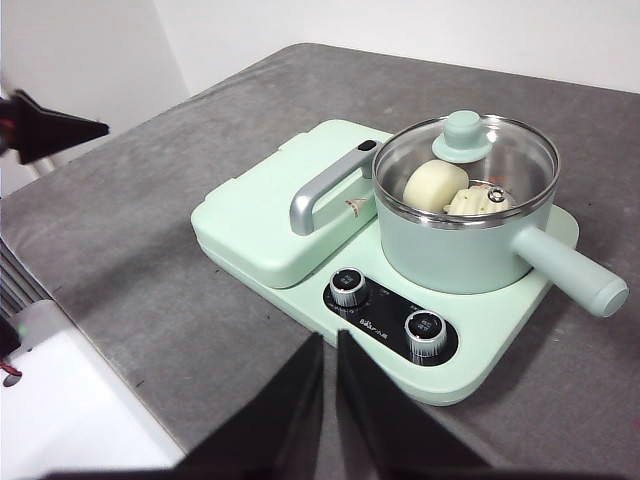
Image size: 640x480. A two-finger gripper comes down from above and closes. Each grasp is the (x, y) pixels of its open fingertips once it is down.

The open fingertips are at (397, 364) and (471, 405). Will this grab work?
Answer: No

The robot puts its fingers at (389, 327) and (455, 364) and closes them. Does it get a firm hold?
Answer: Yes

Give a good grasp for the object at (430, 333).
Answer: [[392, 335], [461, 338]]

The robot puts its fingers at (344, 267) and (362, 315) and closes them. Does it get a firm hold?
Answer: Yes

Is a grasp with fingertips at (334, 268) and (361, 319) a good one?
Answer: Yes

